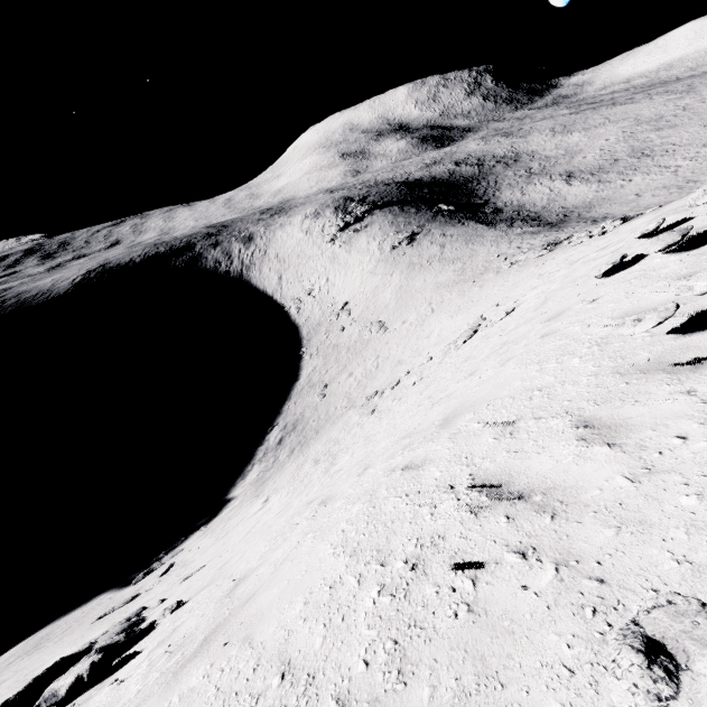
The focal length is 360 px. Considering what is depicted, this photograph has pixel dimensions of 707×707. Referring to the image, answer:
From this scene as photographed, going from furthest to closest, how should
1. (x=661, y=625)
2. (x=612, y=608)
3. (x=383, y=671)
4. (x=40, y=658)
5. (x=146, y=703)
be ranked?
(x=40, y=658), (x=146, y=703), (x=383, y=671), (x=612, y=608), (x=661, y=625)

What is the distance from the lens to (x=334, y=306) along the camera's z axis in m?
53.2

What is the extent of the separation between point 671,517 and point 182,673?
3.97m

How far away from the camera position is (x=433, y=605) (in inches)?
96.2

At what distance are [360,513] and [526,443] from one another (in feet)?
6.66

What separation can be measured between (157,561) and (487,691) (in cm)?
2272

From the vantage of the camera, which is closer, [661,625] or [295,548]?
[661,625]

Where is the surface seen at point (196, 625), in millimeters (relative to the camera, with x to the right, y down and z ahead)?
(-2058, 3568, 4685)

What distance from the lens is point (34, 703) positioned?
23.6 ft

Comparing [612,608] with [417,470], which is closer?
[612,608]

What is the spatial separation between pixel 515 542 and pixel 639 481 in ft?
3.12

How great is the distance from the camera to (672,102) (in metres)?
68.7

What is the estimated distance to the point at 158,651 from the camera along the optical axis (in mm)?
4731

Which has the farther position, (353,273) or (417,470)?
(353,273)

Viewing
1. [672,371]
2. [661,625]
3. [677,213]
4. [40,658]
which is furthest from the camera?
[40,658]

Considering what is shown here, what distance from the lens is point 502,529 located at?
276 cm

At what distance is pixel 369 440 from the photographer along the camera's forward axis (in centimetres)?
1482

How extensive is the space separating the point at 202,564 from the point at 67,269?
89.6 meters

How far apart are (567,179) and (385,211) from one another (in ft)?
97.4

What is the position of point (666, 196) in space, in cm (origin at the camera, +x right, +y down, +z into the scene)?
(3284, -1649, 3773)

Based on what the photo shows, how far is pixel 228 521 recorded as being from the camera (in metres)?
20.4

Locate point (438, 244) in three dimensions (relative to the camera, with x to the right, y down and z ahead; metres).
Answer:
(11.71, -14.97, 49.43)

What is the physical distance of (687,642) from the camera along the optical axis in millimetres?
1107
